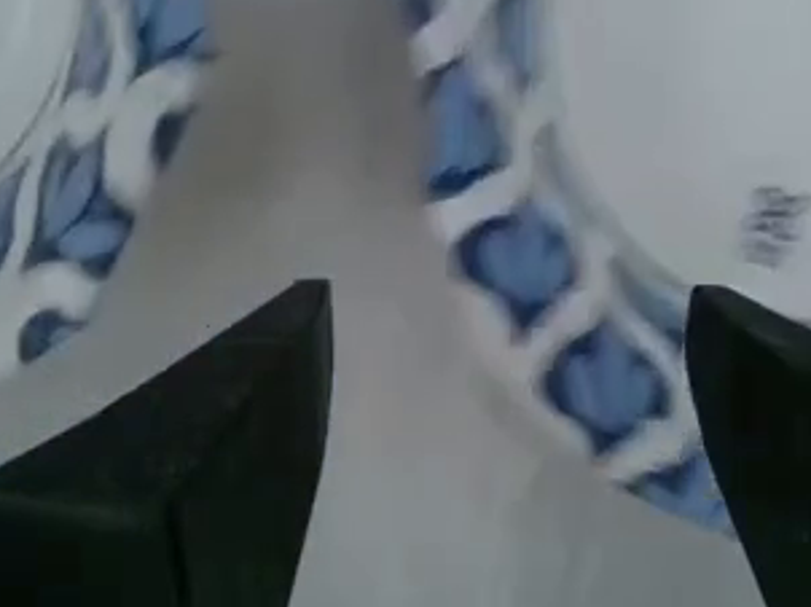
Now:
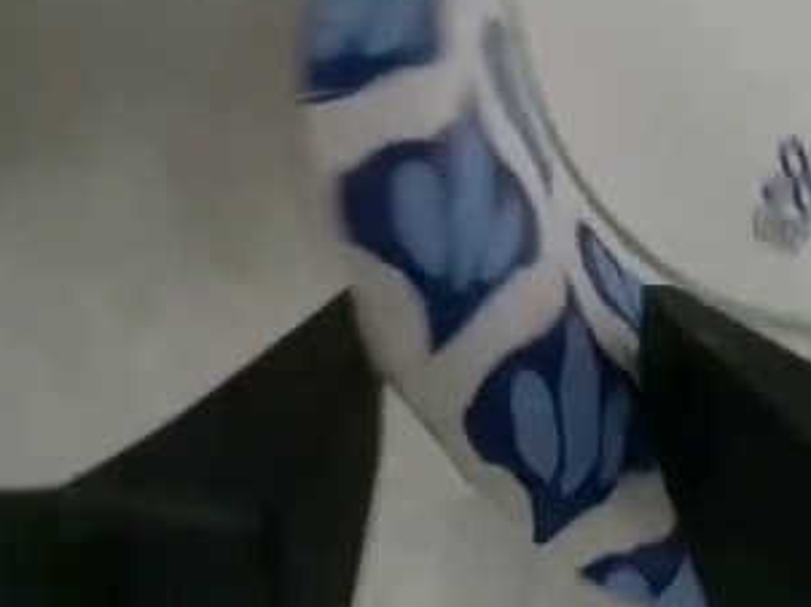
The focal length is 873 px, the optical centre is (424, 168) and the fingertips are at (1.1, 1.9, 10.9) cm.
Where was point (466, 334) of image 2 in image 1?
[534, 333]
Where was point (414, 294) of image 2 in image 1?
[502, 309]
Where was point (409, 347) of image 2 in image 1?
[498, 343]
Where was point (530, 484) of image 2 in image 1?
[587, 428]
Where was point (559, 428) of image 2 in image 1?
[602, 389]
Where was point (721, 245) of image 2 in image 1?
[717, 264]
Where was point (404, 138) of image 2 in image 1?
[488, 217]
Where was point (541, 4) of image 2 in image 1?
[582, 100]
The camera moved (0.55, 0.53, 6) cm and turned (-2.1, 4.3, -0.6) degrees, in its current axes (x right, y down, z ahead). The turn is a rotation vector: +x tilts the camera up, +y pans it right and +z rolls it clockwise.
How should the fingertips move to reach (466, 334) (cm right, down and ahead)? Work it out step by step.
In image 1: (534, 333)
Lens distortion: small
Without the rotation = (534, 333) rotated by (2.1, -4.3, 0.6) degrees = (466, 300)
Disparity in y = 300 − 334 = -34 px
Pixels from centre = 300 − 168 = 132 px
Depth = (focal length × move down − pixels from centre × move ahead) ÷ disparity = (873 × 0.53 − 132 × 6) ÷ (-34) = (462.69 − 792) ÷ (-34) = -329.31 ÷ (-34) = 9.7 cm
Right of the camera = (x − centre x) × depth ÷ focal length = (466 − 424) × 9.7 ÷ 873 = 0.5 cm
Down from the camera = (y − centre y) × depth ÷ focal length = (334 − 168) × 9.7 ÷ 873 = 1.8 cm
From the fingertips = (right, down, depth) − fingertips = (0.5, 1.8, 9.7) − (1.1, 1.9, 10.9) = (-0.6, -0.1, -1.2) cm
Between the fingers? yes
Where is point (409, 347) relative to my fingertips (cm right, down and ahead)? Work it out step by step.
In image 1: (498, 343)
Lens distortion: small
Without the rotation = (498, 343) rotated by (2.1, -4.3, 0.6) degrees = (430, 310)
Disparity in y = 310 − 347 = -37 px
Pixels from centre = 310 − 168 = 142 px
Depth = (focal length × move down − pixels from centre × move ahead) ÷ disparity = (873 × 0.53 − 142 × 6) ÷ (-37) = (462.69 − 852) ÷ (-37) = -389.31 ÷ (-37) = 10.5 cm
Right of the camera = (x − centre x) × depth ÷ focal length = (409 − 424) × 10.5 ÷ 873 = -0.2 cm
Down from the camera = (y − centre y) × depth ÷ focal length = (347 − 168) × 10.5 ÷ 873 = 2.2 cm
From the fingertips = (right, down, depth) − fingertips = (-0.2, 2.2, 10.5) − (1.1, 1.9, 10.9) = (-1.3, 0.3, -0.4) cm
Between the fingers? yes
